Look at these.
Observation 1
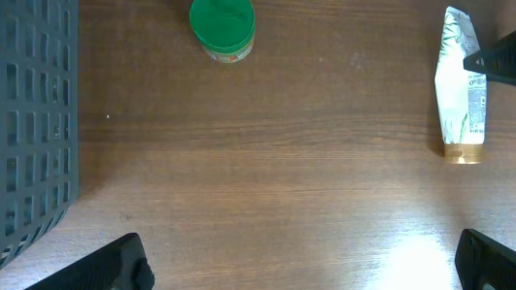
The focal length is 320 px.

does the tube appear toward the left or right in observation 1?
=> right
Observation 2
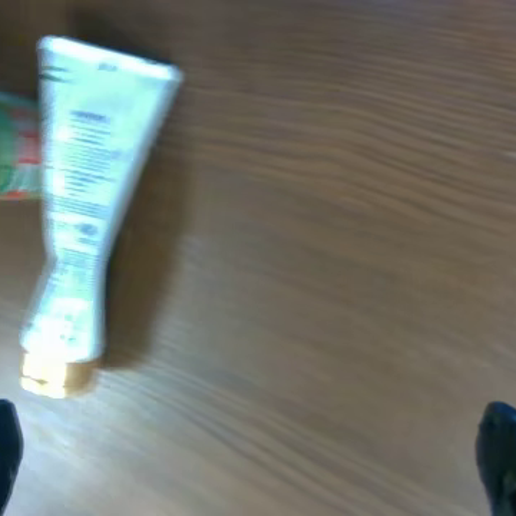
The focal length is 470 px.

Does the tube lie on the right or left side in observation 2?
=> left
